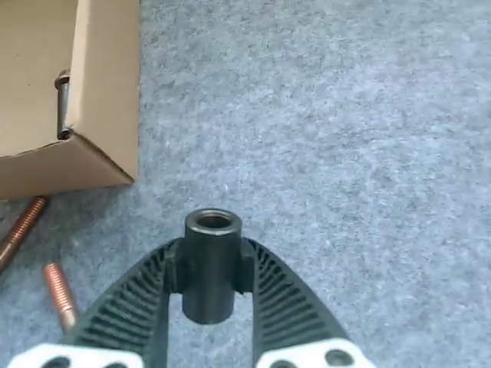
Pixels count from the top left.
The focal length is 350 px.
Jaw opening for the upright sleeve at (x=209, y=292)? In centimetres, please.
2.1 centimetres
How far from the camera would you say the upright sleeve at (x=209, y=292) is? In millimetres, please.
114 millimetres
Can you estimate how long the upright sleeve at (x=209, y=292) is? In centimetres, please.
3.9 centimetres
